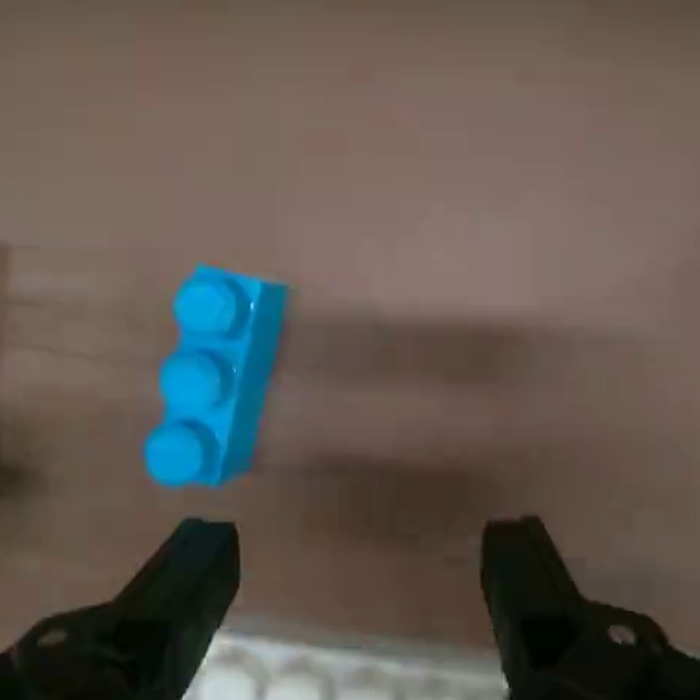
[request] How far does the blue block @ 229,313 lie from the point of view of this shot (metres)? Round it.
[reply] About 0.23 m from the camera.
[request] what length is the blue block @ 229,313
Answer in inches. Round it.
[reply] My estimate is 3 in.
